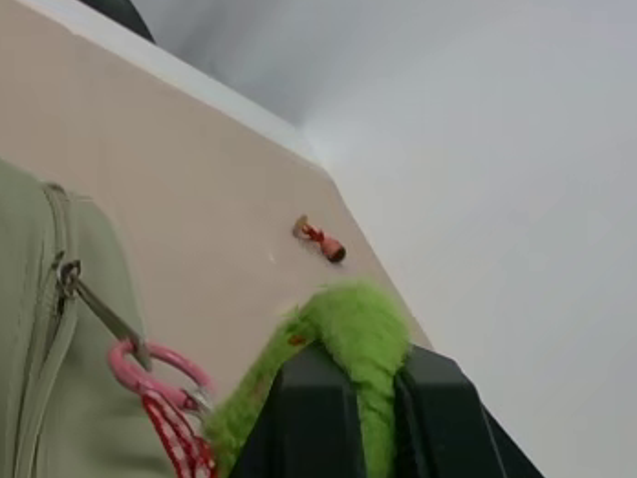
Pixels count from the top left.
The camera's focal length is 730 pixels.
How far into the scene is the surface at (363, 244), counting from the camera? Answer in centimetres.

85.1 cm

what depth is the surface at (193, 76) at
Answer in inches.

34.8 in

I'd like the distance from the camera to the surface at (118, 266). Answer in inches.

7.9 in

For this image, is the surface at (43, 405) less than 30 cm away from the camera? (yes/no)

yes

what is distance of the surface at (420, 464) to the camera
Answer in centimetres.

6.8 cm

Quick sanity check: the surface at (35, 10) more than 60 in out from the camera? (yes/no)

no

